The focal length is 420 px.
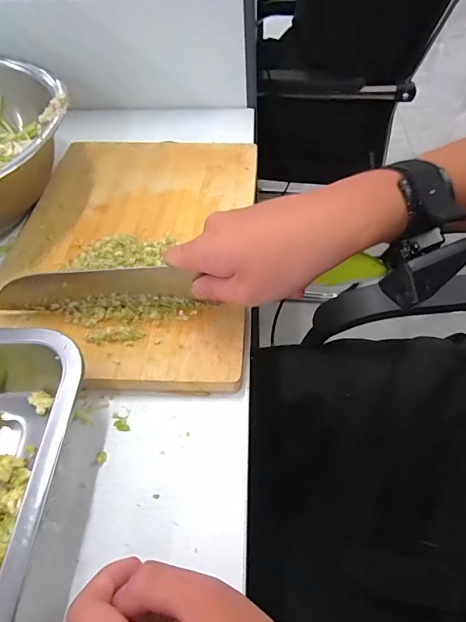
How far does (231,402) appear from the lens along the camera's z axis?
0.307 m

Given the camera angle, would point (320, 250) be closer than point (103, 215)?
Yes

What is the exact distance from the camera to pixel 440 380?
1.436 ft

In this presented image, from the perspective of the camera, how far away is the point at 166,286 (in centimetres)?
32.9

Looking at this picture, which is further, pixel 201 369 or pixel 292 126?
pixel 292 126

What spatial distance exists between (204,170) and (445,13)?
671 millimetres

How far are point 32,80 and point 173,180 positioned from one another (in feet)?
0.630

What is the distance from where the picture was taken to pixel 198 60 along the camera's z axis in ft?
1.775

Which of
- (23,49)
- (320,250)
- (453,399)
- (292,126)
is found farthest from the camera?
(292,126)

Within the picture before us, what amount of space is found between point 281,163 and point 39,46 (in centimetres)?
60.6

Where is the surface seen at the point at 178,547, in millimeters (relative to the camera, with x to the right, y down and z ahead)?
(-32, 141, 248)

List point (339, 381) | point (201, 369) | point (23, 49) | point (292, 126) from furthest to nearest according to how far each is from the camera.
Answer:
point (292, 126), point (23, 49), point (339, 381), point (201, 369)

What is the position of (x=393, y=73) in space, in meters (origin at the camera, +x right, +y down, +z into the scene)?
(0.349, -0.511, 0.894)

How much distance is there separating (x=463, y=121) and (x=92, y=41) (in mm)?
1768

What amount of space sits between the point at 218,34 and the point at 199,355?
419 millimetres

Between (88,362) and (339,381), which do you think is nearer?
(88,362)

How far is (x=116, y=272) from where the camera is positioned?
1.056 feet

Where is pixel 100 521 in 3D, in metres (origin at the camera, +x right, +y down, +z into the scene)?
(-0.083, 0.132, 0.264)

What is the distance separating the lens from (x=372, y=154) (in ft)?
3.362

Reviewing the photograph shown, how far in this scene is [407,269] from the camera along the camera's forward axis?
0.907ft

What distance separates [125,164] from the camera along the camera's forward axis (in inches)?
18.64

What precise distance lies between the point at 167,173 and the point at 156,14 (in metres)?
0.202

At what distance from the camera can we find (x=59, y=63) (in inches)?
21.51
